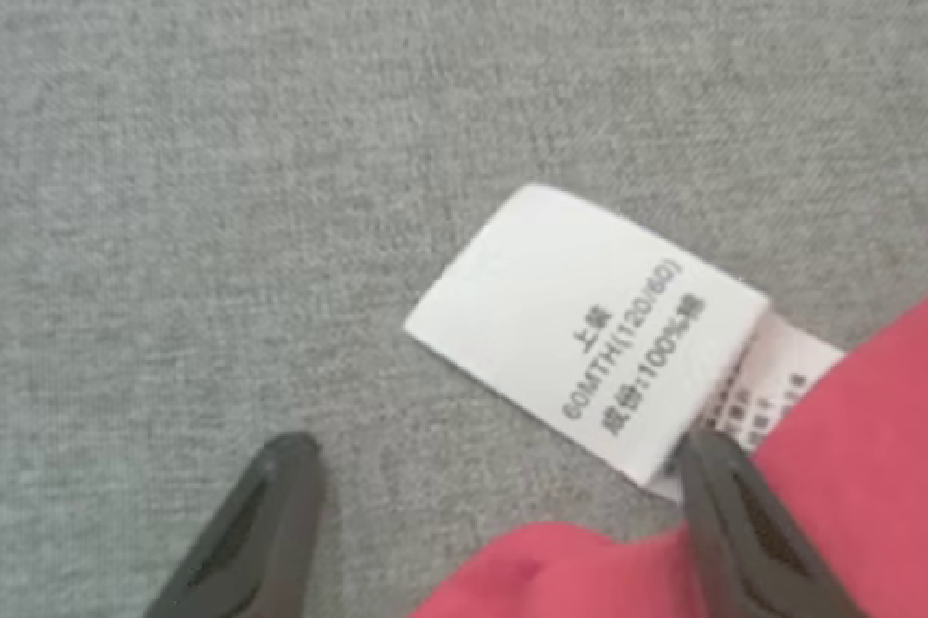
What's the range from the camera to the white printed care label at (x=587, y=320)? Answer in cm. Tell me briefly.
Answer: Close to 10.5 centimetres.
The white printed care label at (x=587, y=320) length? Answer in cm. Tell me briefly.
Answer: 4.1 centimetres or so.
The white printed care label at (x=587, y=320) less wide than 6.1 centimetres?
Answer: yes
